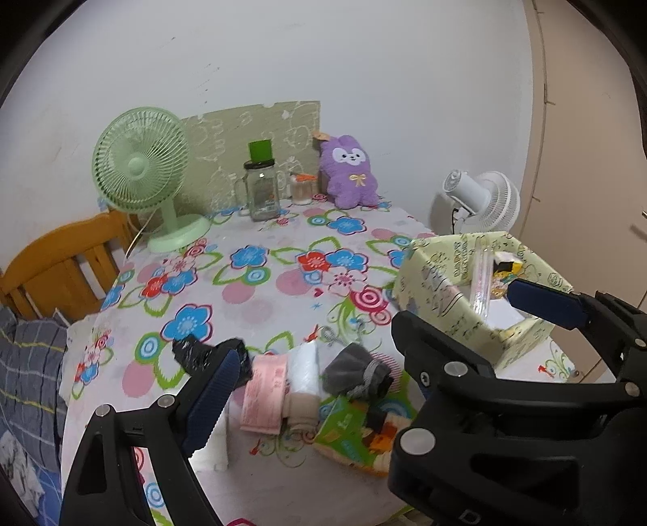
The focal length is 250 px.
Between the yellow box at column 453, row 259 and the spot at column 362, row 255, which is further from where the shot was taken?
the spot at column 362, row 255
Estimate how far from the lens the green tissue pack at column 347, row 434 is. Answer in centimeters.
17.9cm
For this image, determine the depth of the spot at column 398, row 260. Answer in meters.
0.420m
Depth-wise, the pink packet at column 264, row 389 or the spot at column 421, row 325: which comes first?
the spot at column 421, row 325
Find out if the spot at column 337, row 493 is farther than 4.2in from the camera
yep
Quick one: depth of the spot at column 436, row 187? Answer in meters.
0.830m
